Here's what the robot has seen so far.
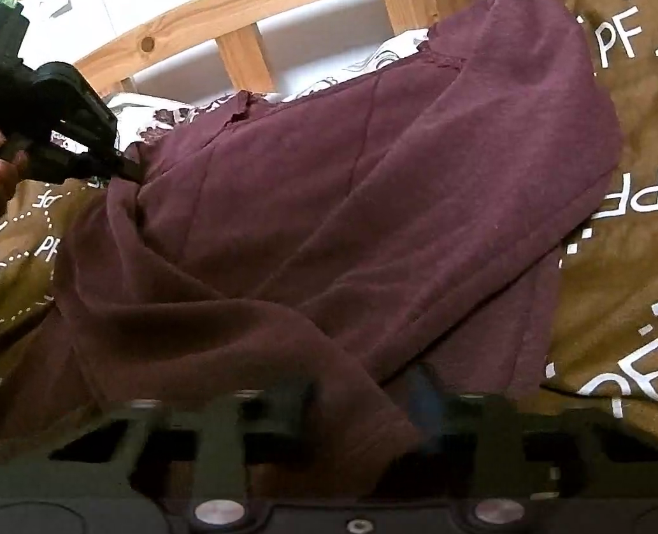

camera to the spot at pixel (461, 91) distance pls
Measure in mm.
Approximately 239 mm
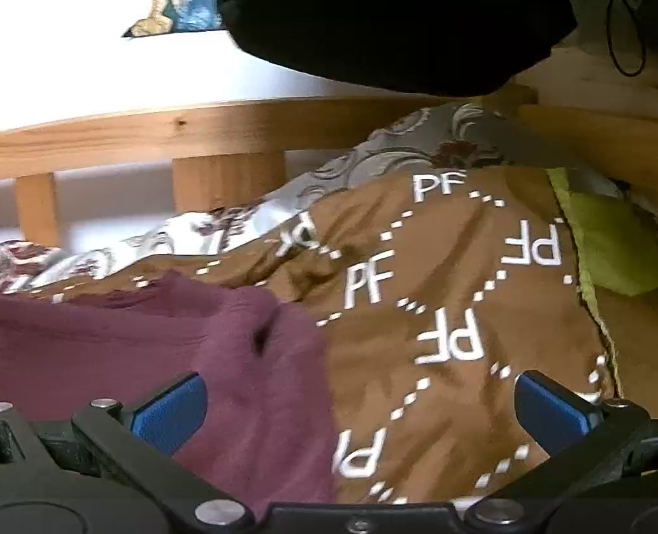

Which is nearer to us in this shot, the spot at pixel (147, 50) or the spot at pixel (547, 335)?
The spot at pixel (547, 335)
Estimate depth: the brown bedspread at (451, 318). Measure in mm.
Approximately 223 mm
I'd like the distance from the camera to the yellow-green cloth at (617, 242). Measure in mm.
Approximately 246 mm
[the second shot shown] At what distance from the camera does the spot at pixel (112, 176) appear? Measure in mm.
Approximately 480 mm
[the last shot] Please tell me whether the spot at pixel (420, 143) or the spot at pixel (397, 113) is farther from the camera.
The spot at pixel (397, 113)
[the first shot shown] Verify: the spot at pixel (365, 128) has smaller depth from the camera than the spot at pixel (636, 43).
No
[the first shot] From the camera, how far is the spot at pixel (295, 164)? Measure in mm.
Approximately 296 mm
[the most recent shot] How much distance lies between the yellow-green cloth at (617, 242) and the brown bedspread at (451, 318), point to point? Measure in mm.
Approximately 120 mm
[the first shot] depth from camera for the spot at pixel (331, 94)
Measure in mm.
Approximately 318 mm
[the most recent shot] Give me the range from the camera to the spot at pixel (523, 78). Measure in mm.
Approximately 498 mm
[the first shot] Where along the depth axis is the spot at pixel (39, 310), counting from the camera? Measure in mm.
Approximately 353 mm
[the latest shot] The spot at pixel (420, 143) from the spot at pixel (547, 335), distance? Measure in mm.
Approximately 206 mm
